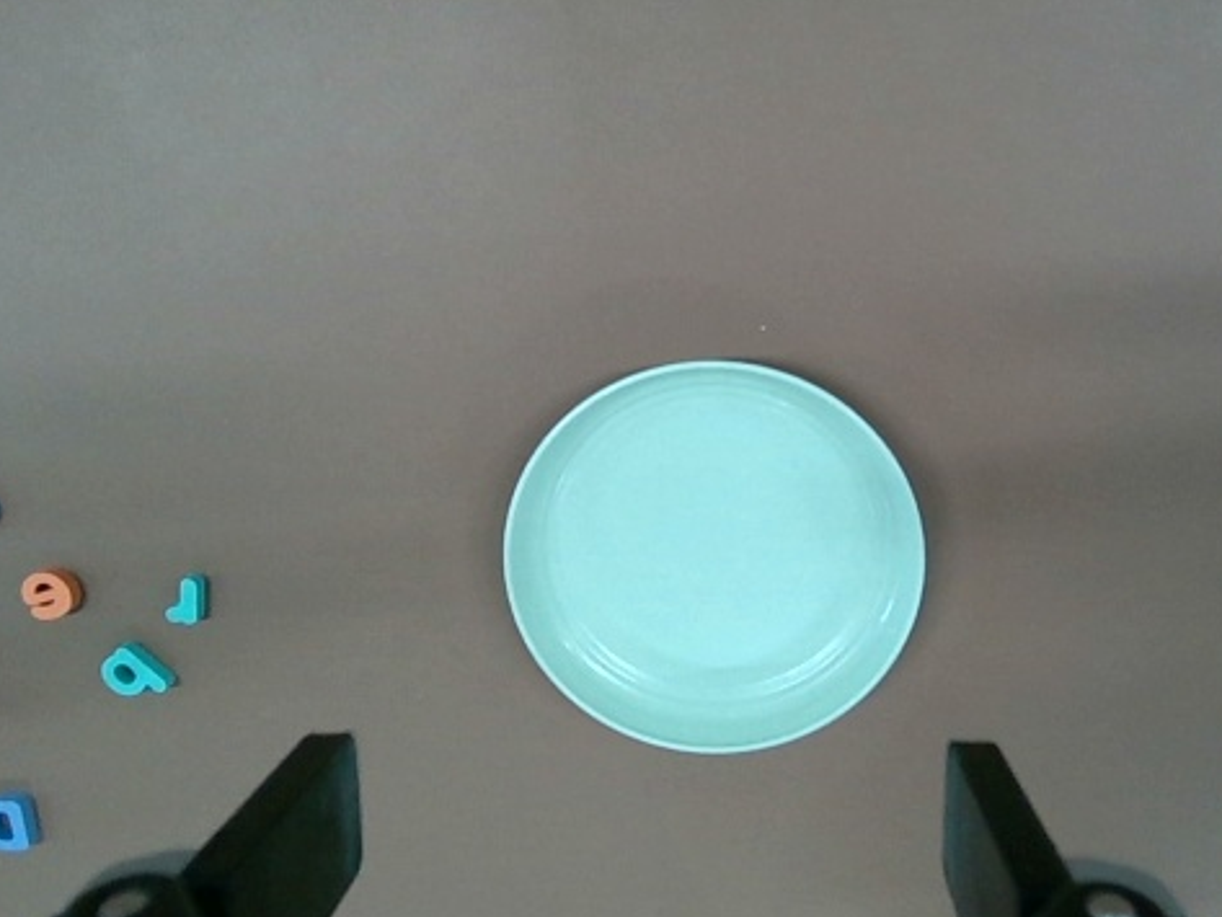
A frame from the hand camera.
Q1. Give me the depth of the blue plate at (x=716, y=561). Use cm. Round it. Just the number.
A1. 49

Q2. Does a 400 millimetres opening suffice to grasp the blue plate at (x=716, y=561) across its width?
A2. yes

